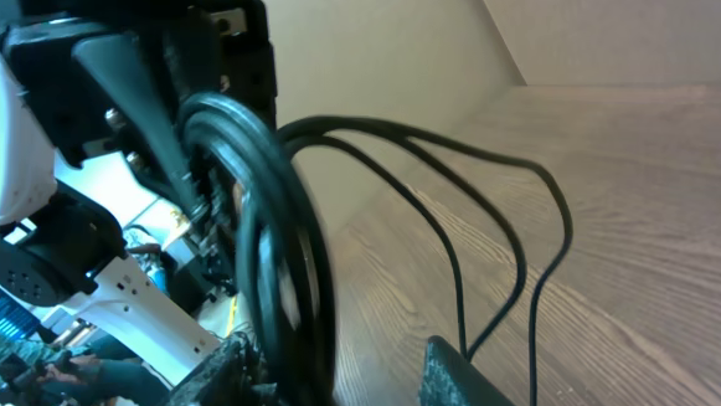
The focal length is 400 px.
- Give me the direct distance from pixel x=256, y=241 to pixel x=217, y=245. Report lengths in inches.
= 2
- Please report the distance between the lens and pixel x=715, y=189. Report lengths in inches.
= 18
- Determine the additional camera distance of pixel x=559, y=241 over pixel x=217, y=245. Report lengths in inches.
= 17
- Checking: how far is pixel x=315, y=401 from my camera right now in inches?
= 3
- Which of pixel x=441, y=234 and pixel x=132, y=37 is at the front, depth-wise?
= pixel x=132, y=37
